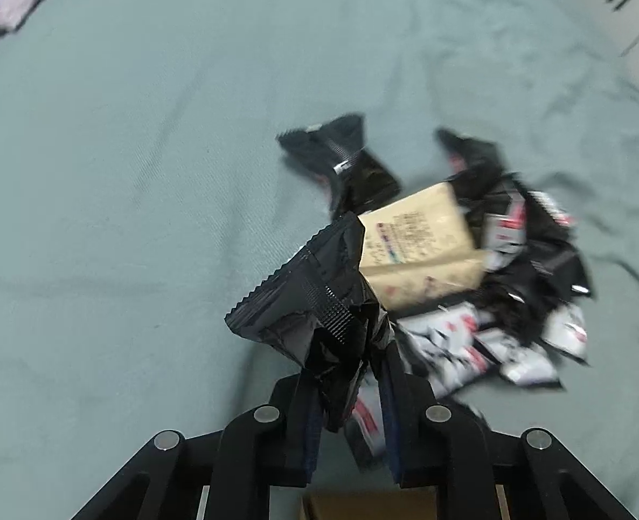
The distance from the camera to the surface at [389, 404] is 8.0cm.
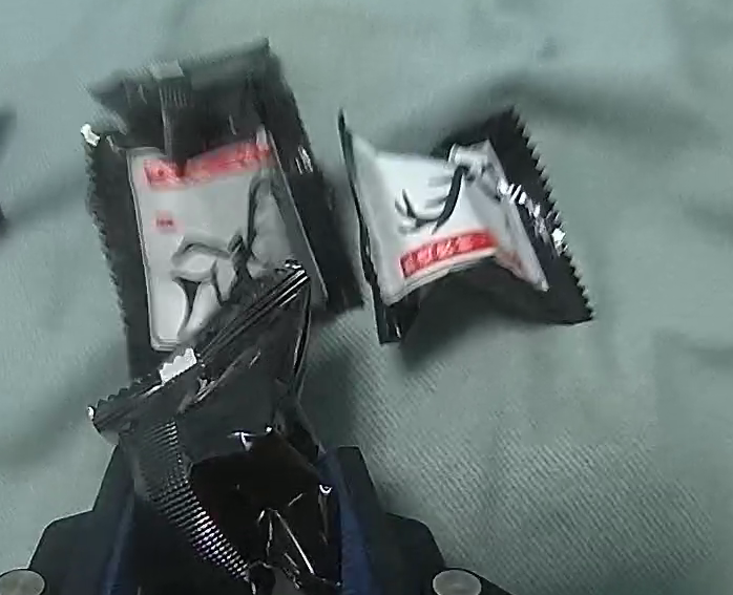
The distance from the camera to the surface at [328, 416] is 15.2cm.
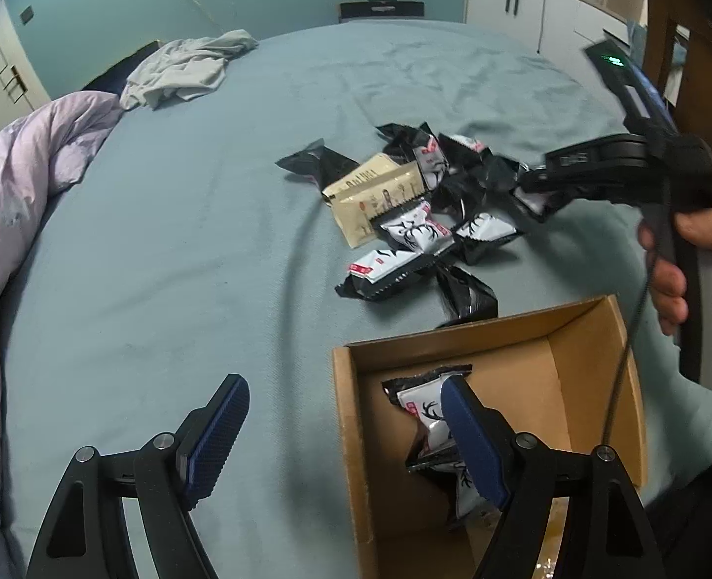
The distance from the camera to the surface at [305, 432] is 18.6cm.
